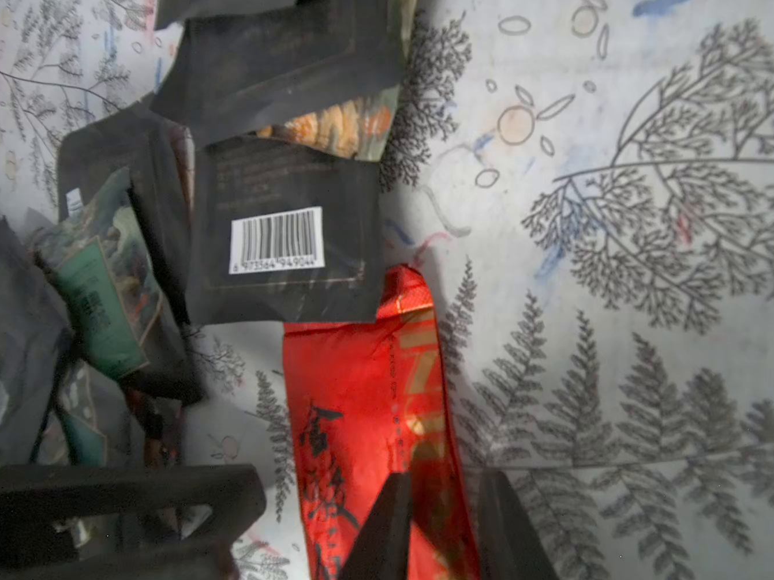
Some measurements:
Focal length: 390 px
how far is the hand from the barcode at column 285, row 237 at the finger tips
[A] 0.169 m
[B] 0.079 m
B

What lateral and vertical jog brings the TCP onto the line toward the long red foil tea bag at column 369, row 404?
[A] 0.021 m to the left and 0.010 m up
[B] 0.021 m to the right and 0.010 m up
A

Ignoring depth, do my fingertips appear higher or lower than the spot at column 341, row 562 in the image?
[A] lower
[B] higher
B

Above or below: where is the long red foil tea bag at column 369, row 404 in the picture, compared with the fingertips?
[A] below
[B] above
B

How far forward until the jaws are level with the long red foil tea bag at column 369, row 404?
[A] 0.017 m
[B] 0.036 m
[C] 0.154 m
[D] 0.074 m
A

